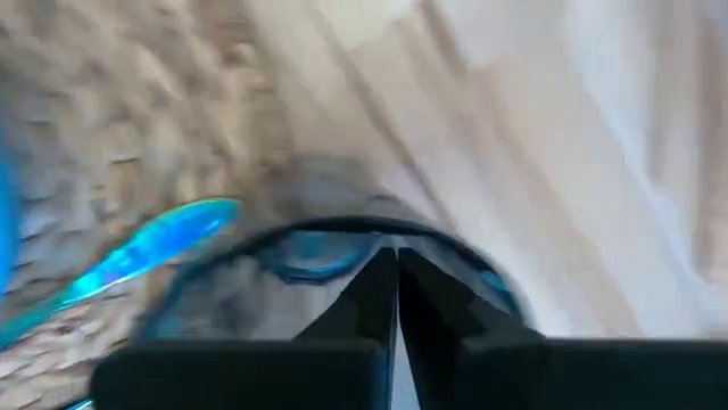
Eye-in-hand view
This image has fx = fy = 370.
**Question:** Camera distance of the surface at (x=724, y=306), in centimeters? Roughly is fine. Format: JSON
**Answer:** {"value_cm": 19}

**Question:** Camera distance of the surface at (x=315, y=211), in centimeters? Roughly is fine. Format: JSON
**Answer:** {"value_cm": 18}

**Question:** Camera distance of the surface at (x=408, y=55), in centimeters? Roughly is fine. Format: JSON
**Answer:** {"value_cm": 16}

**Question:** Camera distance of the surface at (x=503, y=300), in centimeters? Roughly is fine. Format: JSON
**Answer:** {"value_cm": 19}

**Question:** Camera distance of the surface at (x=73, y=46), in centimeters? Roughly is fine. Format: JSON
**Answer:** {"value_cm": 16}

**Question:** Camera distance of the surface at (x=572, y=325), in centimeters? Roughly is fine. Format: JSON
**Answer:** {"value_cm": 19}

